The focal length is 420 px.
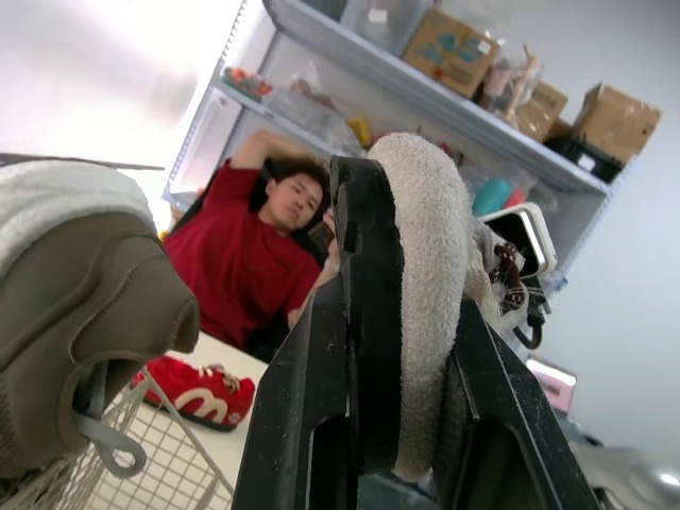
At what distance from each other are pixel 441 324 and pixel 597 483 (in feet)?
1.21

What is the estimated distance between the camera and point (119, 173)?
216mm

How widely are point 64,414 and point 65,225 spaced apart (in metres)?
0.08

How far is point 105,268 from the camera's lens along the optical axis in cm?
17.9

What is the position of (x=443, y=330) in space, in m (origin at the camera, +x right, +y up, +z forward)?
(0.016, -0.012, 0.064)

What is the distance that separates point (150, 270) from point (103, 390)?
67 mm

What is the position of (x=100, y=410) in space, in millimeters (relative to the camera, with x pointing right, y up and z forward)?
(-116, -76, 199)

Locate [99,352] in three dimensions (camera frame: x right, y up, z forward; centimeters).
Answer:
(-10.1, -4.1, 17.3)

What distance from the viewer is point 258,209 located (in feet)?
4.29

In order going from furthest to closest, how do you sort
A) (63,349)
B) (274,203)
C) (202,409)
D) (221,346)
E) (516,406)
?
1. (274,203)
2. (221,346)
3. (202,409)
4. (63,349)
5. (516,406)

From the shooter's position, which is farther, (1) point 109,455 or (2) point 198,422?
(2) point 198,422

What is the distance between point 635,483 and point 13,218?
1.415 feet

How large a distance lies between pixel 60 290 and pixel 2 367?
36mm

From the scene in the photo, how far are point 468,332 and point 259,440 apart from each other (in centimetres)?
3.7

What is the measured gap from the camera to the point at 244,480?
5.2cm

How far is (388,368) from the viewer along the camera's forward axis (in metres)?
0.07

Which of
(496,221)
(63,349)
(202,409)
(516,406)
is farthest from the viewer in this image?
(202,409)

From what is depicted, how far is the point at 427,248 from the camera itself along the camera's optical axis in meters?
0.07

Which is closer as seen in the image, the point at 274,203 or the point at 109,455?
the point at 109,455

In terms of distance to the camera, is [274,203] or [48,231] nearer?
[48,231]

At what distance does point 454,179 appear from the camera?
75 mm

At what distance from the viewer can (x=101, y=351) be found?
0.569 ft

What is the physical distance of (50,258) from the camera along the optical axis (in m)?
0.17
